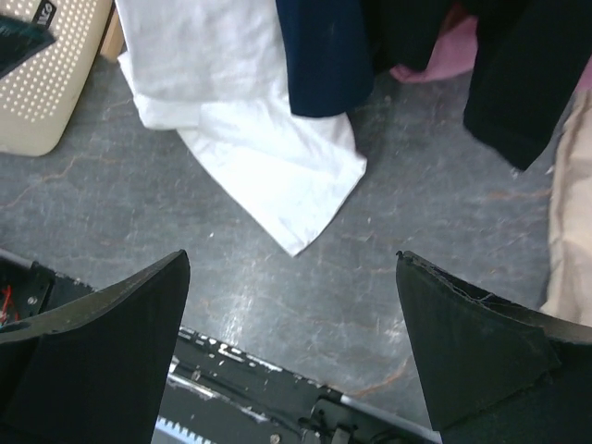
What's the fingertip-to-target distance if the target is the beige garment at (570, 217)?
It's 372 millimeters.
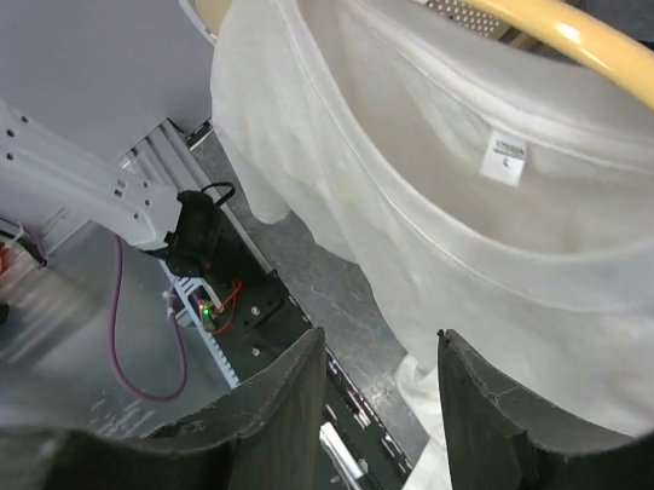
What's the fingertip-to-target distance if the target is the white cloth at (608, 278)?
It's 69 millimeters.
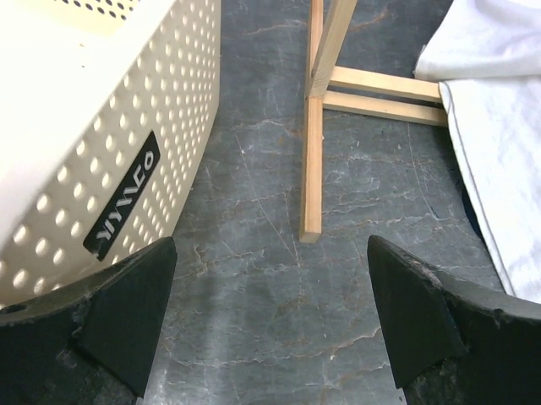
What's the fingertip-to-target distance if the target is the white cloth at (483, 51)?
It's 238 millimeters.
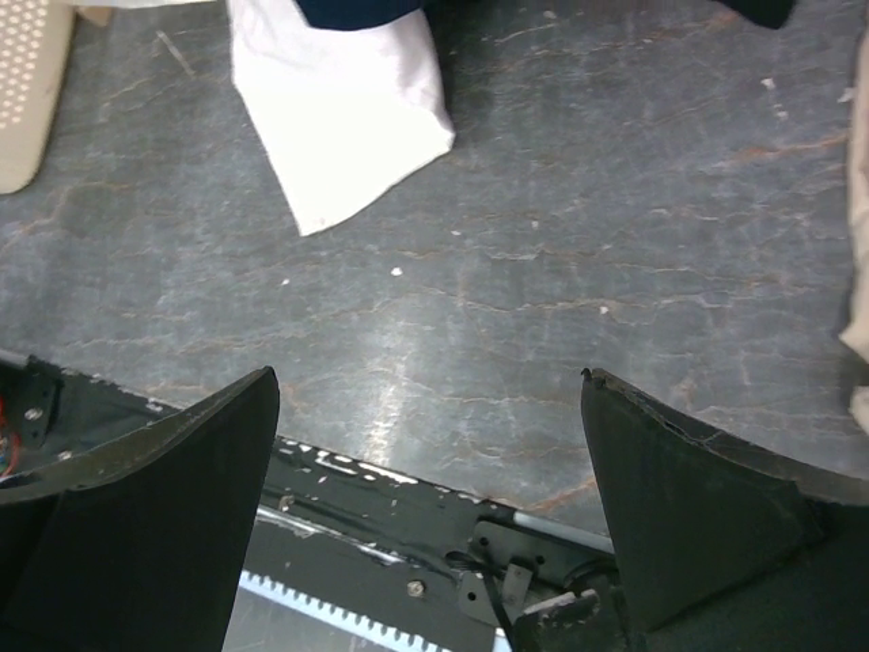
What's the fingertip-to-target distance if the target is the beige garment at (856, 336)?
It's 306 millimeters.
